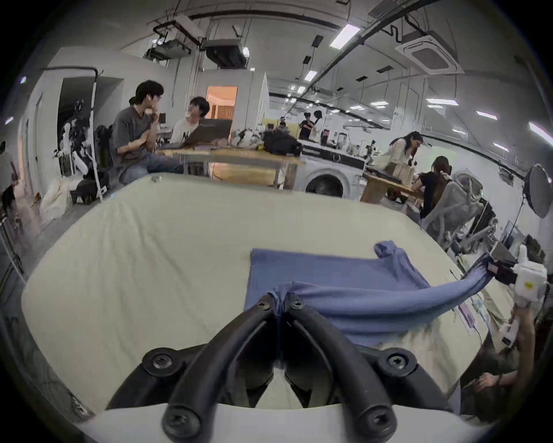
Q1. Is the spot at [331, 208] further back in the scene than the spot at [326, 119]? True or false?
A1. false

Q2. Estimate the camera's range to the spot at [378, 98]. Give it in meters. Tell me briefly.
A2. It's about 4.865 metres away.

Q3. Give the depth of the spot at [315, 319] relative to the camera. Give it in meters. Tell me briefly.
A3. Looks like 0.074 metres.

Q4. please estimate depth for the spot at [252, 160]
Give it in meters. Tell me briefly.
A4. It's about 1.021 metres away.

